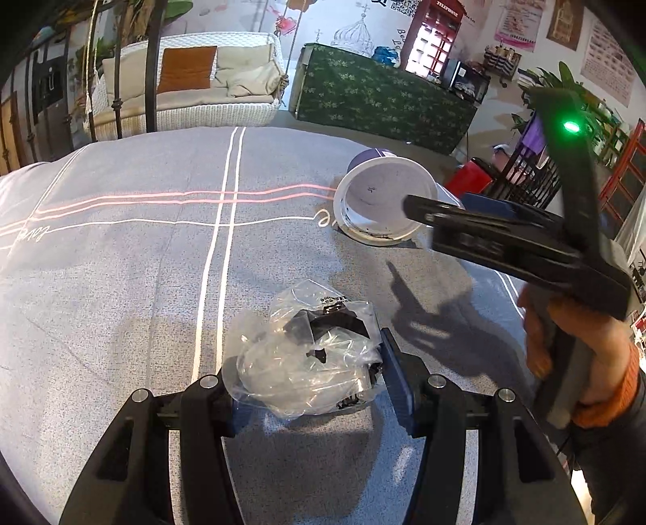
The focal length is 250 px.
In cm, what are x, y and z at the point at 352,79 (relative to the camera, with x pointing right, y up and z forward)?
(23.8, 164.4, 165.6)

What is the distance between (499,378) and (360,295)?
14.6 centimetres

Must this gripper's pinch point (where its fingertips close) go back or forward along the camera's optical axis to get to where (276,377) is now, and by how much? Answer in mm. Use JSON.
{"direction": "back", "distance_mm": 48}

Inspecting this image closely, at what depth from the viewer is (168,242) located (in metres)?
0.175

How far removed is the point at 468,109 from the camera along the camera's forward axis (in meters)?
2.002

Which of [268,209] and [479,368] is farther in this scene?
[268,209]

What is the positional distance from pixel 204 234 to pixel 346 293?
0.127 metres

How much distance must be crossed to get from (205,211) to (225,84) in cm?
145.4

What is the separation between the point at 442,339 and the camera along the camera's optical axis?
0.587 ft

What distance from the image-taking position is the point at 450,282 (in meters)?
0.226

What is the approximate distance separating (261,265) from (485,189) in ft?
5.648

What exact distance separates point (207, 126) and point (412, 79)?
6.316 ft

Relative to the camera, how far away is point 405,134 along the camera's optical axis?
7.080ft

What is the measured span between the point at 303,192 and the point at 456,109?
283.2 centimetres

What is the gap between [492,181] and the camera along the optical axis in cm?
130.3

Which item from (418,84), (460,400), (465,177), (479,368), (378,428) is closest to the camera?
(460,400)

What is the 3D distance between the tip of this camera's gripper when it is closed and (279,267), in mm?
78

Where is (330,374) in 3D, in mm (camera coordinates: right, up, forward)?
(2, -39, 88)

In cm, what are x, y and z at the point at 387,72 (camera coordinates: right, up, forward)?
(56.2, 178.2, 163.6)

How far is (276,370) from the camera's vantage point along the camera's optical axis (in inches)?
3.31

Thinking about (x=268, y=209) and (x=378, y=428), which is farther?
(x=268, y=209)

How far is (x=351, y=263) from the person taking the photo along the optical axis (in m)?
0.212

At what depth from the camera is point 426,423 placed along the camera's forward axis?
6.2 cm

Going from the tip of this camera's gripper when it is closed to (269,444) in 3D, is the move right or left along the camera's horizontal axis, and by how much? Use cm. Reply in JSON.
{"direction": "left", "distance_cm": 2.9}

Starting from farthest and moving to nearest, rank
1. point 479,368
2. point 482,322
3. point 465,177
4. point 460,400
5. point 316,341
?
point 465,177, point 482,322, point 479,368, point 316,341, point 460,400

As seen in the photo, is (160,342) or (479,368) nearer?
(160,342)

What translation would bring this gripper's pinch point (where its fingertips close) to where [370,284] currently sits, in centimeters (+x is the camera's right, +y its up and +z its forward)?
(3.8, 2.4, 7.1)
